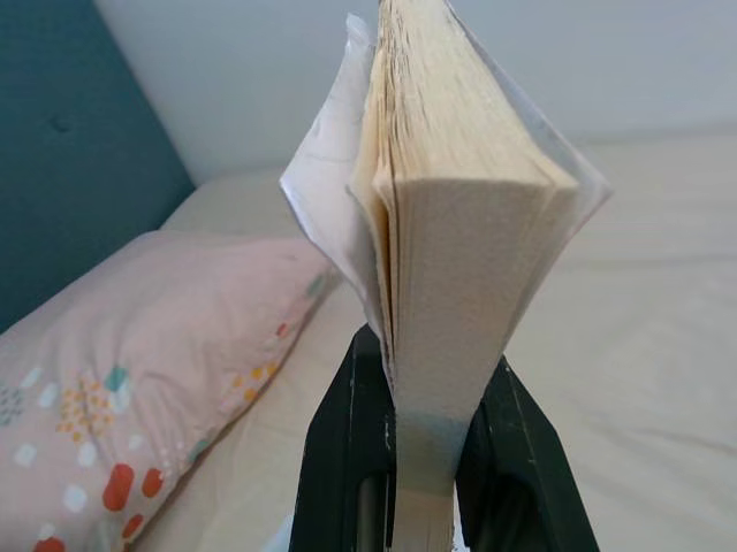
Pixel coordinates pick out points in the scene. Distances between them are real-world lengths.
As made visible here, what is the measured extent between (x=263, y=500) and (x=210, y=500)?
0.062 metres

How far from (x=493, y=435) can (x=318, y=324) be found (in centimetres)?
59.1

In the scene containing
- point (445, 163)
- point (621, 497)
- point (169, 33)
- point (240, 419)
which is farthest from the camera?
point (169, 33)

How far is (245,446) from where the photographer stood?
0.527 metres

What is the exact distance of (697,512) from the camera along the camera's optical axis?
378mm

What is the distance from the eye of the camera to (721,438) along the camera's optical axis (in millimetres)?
416

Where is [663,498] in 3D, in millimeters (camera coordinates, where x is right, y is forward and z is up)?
(250, 391, -195)

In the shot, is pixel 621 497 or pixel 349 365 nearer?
pixel 349 365

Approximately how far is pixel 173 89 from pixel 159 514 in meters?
0.792

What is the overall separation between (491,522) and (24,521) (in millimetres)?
502

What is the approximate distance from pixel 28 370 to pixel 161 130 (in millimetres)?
641

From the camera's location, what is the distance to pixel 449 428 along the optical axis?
7.1cm

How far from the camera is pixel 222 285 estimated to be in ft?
1.829

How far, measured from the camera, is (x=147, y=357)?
491 mm

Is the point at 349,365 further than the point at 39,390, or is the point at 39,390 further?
the point at 39,390

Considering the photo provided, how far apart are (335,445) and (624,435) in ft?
1.531

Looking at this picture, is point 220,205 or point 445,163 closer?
point 445,163

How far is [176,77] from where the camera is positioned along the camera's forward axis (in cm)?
92.5

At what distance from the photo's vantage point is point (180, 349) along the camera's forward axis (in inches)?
19.84

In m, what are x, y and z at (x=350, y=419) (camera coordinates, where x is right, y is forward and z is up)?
(-0.003, 0.067, -0.022)

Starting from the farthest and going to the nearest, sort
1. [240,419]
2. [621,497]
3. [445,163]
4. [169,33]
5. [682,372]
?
[169,33] → [240,419] → [682,372] → [621,497] → [445,163]

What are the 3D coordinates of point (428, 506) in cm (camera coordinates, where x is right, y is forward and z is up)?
(1.1, 8.1, -4.2)

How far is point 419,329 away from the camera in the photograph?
0.063 metres
